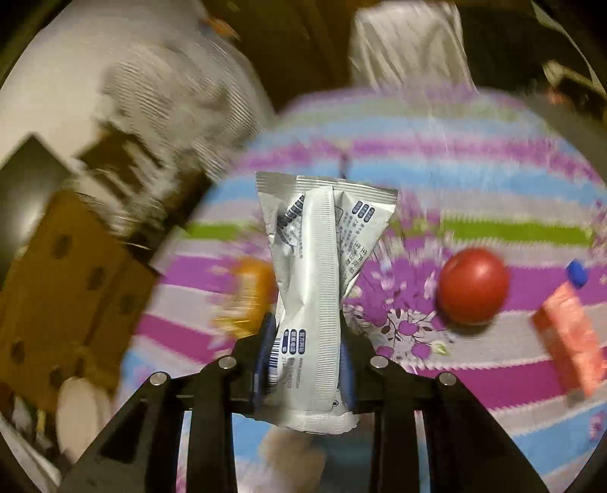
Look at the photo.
Which one is more distant from the lens: the silver foil wrapper seen at (319, 266) or pixel (379, 105)?
=> Between pixel (379, 105) and the silver foil wrapper seen at (319, 266), the one that lies farther from the camera is pixel (379, 105).
Who's closer to the camera, the orange wrapper seen at (247, 300) or pixel (147, 156)?
=> Comparing how far the orange wrapper seen at (247, 300) and pixel (147, 156) are from the camera, the nearer is the orange wrapper seen at (247, 300).
Point to a striped tablecloth.
=> (474, 197)
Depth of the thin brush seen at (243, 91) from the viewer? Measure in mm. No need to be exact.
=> I can't tell, because I don't see any thin brush.
